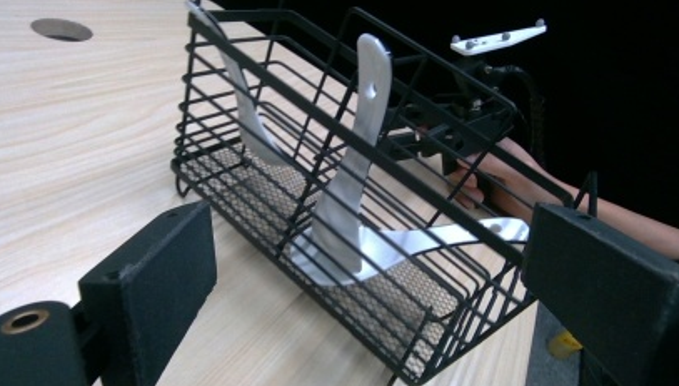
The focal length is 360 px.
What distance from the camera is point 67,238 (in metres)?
0.207

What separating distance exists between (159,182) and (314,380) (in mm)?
173

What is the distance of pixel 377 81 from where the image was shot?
5.20 inches

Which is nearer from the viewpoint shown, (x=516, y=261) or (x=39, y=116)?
(x=516, y=261)

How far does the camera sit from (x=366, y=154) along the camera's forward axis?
5.75 inches

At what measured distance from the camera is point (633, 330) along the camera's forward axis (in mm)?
65

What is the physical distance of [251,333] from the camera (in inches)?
8.12

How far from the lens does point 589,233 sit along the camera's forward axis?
2.99 inches

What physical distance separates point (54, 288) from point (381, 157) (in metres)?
0.182

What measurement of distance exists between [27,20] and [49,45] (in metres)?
0.050

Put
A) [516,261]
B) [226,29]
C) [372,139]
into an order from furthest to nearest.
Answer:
1. [226,29]
2. [372,139]
3. [516,261]

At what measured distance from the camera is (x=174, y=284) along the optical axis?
0.074 meters

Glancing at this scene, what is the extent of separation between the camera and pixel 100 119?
0.944ft

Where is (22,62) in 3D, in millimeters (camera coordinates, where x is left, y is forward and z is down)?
(270, 304, -111)

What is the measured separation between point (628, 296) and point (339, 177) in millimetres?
115

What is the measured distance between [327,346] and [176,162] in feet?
0.494

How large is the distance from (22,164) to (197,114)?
14.0cm

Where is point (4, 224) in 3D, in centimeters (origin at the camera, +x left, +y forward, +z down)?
(18.8, 20.0, 1.8)

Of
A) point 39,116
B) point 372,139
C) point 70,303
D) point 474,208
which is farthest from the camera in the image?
point 474,208

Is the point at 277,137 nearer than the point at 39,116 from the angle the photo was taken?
No

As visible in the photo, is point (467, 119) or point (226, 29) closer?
point (467, 119)

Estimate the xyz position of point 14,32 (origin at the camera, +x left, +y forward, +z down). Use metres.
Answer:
(0.299, 0.330, -0.147)

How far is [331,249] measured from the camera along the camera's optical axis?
7.41 inches
